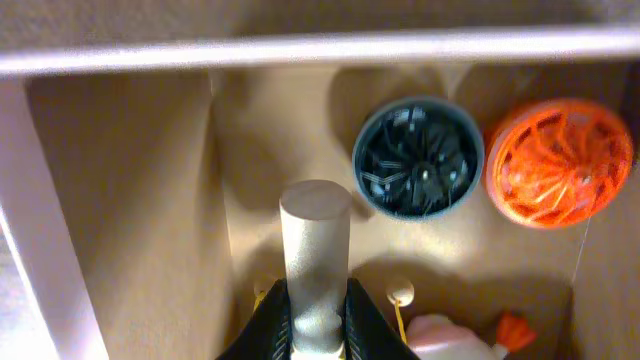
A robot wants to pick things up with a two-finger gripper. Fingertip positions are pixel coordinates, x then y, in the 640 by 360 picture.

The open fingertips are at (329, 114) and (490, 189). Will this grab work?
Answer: No

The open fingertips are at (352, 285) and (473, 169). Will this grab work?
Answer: No

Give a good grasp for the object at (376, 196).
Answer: [[341, 194], [487, 105]]

